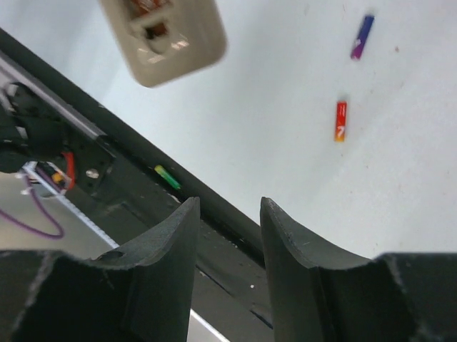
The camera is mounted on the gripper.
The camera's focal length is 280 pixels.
<question>If this photo were printed on thin paper, held up to a light and viewed from the back, on which side would the green battery at [159, 169] be: left or right?
[1] left
[2] right</question>
<answer>[2]</answer>
<question>Held up as a printed transparency and seen from its printed side, which side of the green battery at [159, 169] would the red battery at [341, 106] be on, right or left?
[1] right
[2] left</question>
<answer>[1]</answer>
<question>Which half of the picture would contain the red battery at [341, 106], right or left, after a flip that keeps the left and right edges where they are?
[1] left
[2] right</question>
<answer>[2]</answer>
